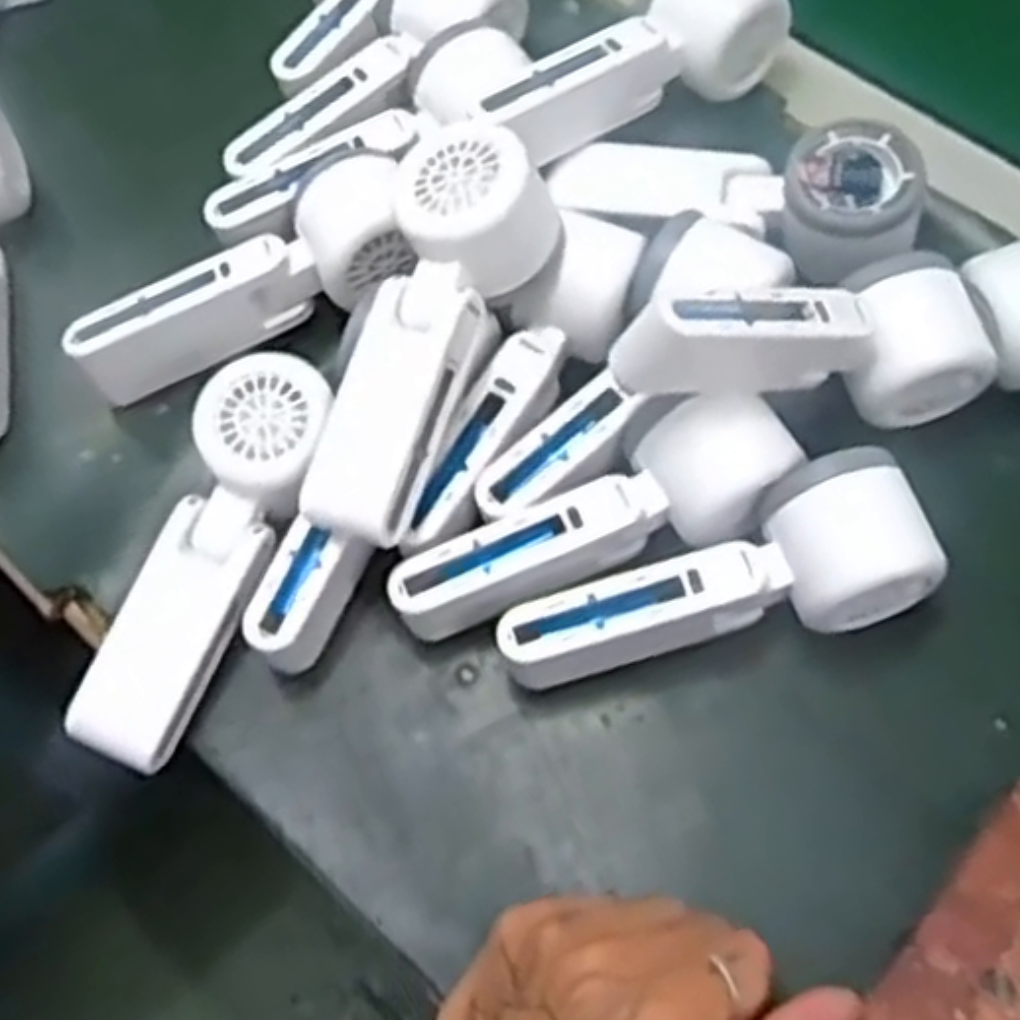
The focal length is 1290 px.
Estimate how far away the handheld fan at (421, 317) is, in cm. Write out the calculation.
Opposite edges: (501, 126), (375, 547)
Actual span ≈ 17.6 cm
Span in the image = sqrt((501 - 375)^2 + (547 - 126)^2) = 439 px
Depth = focal length * actual span / span in the image = 1290 * 17.6 / 439 = 51.7 cm
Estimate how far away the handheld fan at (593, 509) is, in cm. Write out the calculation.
Opposite edges: (399, 613), (776, 417)
Actual span ≈ 17.1 cm
Span in the image = sqrt((776 - 399)^2 + (613 - 417)^2) = 425 px
Depth = focal length * actual span / span in the image = 1290 * 17.1 / 425 = 51.9 cm
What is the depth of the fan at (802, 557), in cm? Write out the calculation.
Opposite edges: (513, 683), (920, 500)
Actual span ≈ 17.4 cm
Span in the image = sqrt((920 - 513)^2 + (683 - 500)^2) = 446 px
Depth = focal length * actual span / span in the image = 1290 * 17.4 / 446 = 50.3 cm
